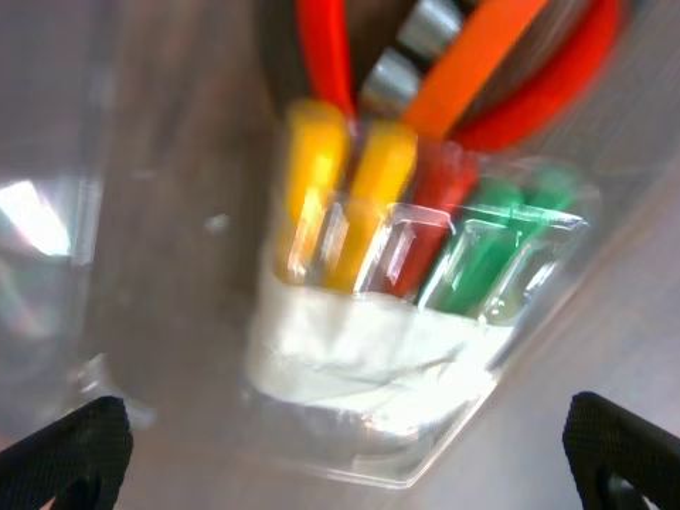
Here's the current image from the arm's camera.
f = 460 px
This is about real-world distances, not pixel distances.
How far is the spot at pixel [437, 459] away from the spot at pixel [115, 78]?
Around 20.3 cm
How far is the spot at pixel [563, 109] away from the spot at pixel [221, 394]?
Around 16.1 cm
How far is the spot at pixel [575, 442] away from the spot at pixel [384, 21]?
Around 10.6 cm
In terms of depth, which comes first from the camera: the spot at pixel [115, 78] or the spot at pixel [221, 394]?
The spot at pixel [115, 78]
